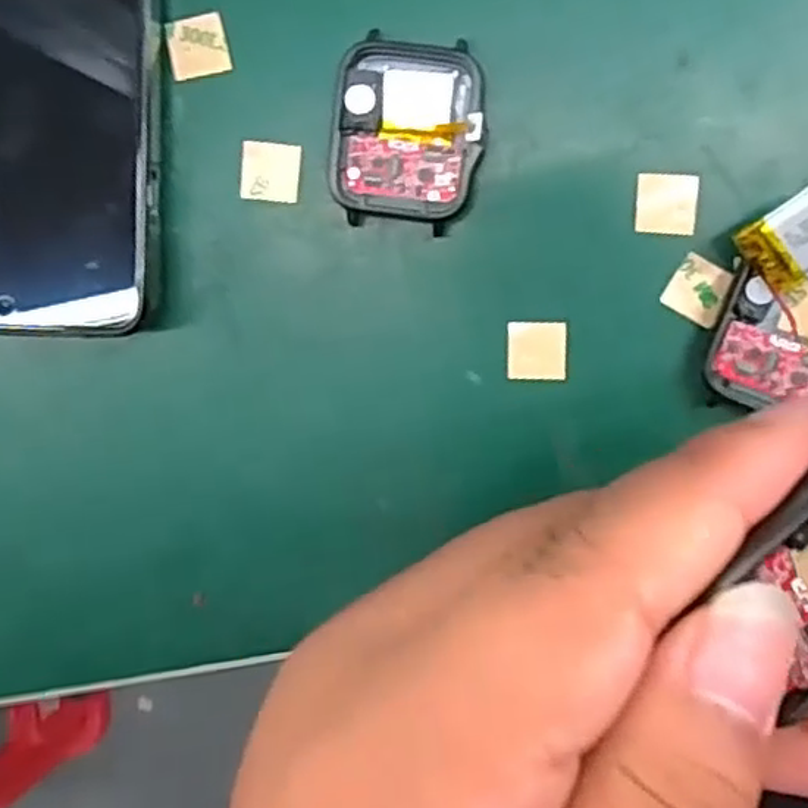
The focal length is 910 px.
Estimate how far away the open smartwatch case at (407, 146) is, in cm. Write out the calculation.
Edges: (435, 44), (435, 235)
Physical size ≈ 4.9 cm
Size in the image = 235 − 44 = 191 px
Distance from the camera = focal length × physical size / size in the image = 910 × 4.9 / 191 = 23.3 cm
